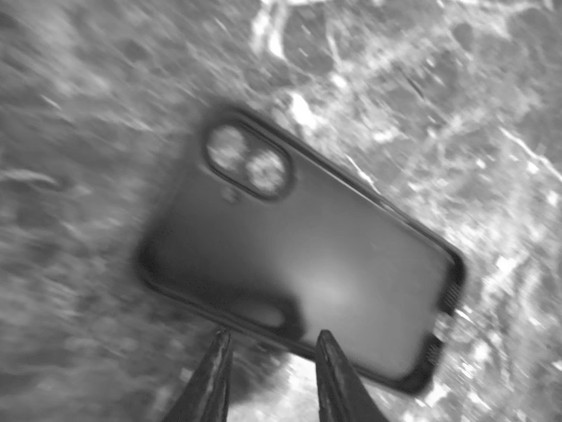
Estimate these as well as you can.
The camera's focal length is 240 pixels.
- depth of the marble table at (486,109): 14 centimetres
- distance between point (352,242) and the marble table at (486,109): 12 centimetres
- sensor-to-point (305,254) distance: 11 centimetres
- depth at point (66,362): 8 centimetres
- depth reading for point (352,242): 12 centimetres
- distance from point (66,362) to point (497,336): 22 centimetres
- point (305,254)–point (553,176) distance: 18 centimetres
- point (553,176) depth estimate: 16 centimetres
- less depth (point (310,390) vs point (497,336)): point (310,390)
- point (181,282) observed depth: 9 centimetres
